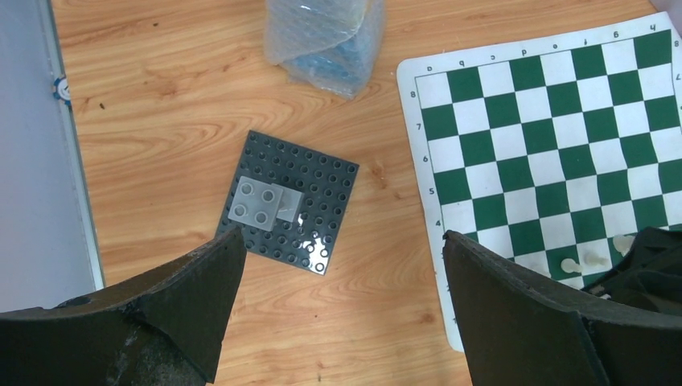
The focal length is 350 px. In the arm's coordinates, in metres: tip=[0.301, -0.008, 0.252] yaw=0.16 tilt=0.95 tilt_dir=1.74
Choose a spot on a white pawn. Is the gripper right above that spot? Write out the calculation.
White pawn: pixel (572, 267)
Going straight down, the gripper lands at: (345, 224)
Gap right in the picture: about 0.258 m
Gap up in the picture: about -0.045 m
Picture right, in the arm's axes = (cos(yaw), sin(yaw)) = (cos(0.16), sin(0.16)) = (0.987, 0.159)
Picture up, in the arm's axes = (-sin(yaw), cos(yaw)) = (-0.159, 0.987)
Move = gap right * picture right + gap up * picture up = 0.258 * (0.987, 0.159) + (-0.045) * (-0.159, 0.987) = (0.262, -0.003) m
New position = tip + move = (0.301, -0.008) + (0.262, -0.003) = (0.563, -0.011) m
Length of the move = sqrt(0.262^2 + (-0.003)^2) = 0.262 m
Lined up (within 0.02 m)? 0.262 >= 0.02, so no
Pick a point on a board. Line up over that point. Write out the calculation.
Board: pixel (543, 116)
Going straight down, the gripper lands at: (345, 224)
Gap right in the picture: about 0.225 m
Gap up in the picture: about 0.128 m
Picture right, in the arm's axes = (cos(yaw), sin(yaw)) = (cos(0.16), sin(0.16)) = (0.987, 0.159)
Picture up, in the arm's axes = (-sin(yaw), cos(yaw)) = (-0.159, 0.987)
Move = gap right * picture right + gap up * picture up = 0.225 * (0.987, 0.159) + 0.128 * (-0.159, 0.987) = (0.202, 0.162) m
New position = tip + move = (0.301, -0.008) + (0.202, 0.162) = (0.503, 0.154) m
Length of the move = sqrt(0.202^2 + 0.162^2) = 0.259 m
Lined up already (within 0.02 m)? 0.259 >= 0.02, so no
